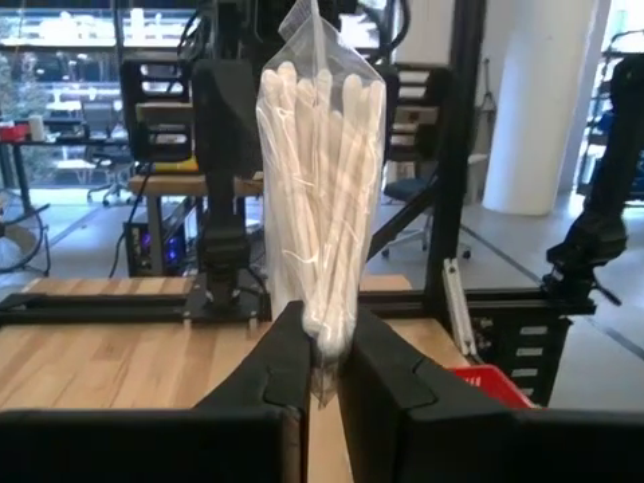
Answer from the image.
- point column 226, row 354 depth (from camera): 24.7 inches
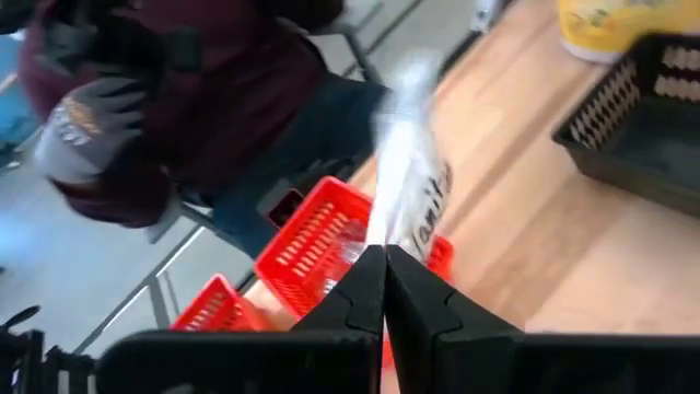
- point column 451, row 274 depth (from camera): 11.5 inches
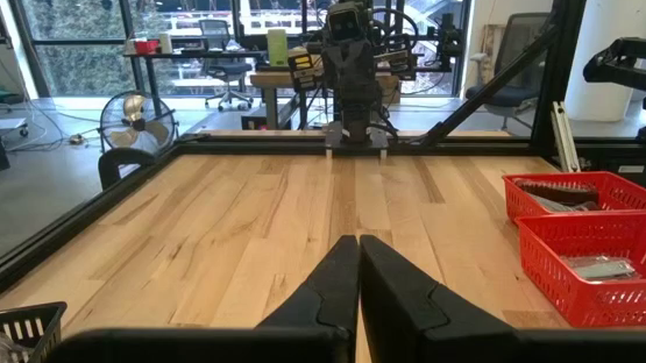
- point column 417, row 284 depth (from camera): 2.9 inches
